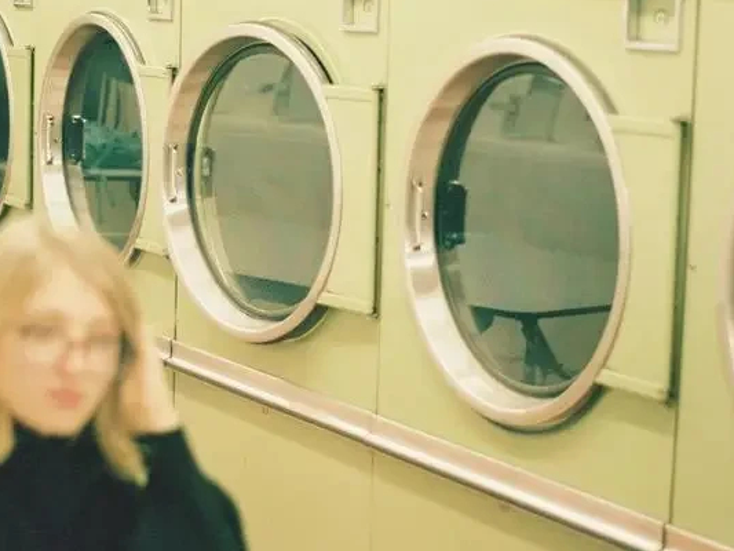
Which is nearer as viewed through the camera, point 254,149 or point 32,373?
point 32,373

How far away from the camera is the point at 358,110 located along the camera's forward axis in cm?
351

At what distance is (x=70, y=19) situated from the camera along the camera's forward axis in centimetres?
481

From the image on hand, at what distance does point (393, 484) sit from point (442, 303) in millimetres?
422

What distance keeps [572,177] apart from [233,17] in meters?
1.08

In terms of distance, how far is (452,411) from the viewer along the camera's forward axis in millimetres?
3360

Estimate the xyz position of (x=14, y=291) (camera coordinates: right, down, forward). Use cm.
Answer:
(-45, 2, 206)

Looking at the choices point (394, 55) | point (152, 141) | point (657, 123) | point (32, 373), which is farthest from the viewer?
point (152, 141)

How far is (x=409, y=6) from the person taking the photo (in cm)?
336

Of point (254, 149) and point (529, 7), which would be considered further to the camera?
point (254, 149)

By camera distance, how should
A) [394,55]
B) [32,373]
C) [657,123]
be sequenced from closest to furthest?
[32,373]
[657,123]
[394,55]

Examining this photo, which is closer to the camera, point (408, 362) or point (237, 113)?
point (408, 362)

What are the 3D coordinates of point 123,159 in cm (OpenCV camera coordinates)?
(-75, -36, 496)

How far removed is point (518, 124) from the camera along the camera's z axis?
3.36 metres

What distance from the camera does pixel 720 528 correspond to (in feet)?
8.91

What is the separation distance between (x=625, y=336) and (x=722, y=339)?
224 mm

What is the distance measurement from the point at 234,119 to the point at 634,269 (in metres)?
1.86

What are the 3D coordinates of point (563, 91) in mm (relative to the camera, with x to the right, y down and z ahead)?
(393, -367, 3249)

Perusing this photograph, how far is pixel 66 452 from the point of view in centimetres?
209

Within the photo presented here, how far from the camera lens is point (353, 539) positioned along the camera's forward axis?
3702mm

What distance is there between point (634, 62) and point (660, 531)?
2.66 ft

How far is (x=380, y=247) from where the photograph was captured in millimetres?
3550

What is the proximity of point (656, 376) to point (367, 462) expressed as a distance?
101 centimetres
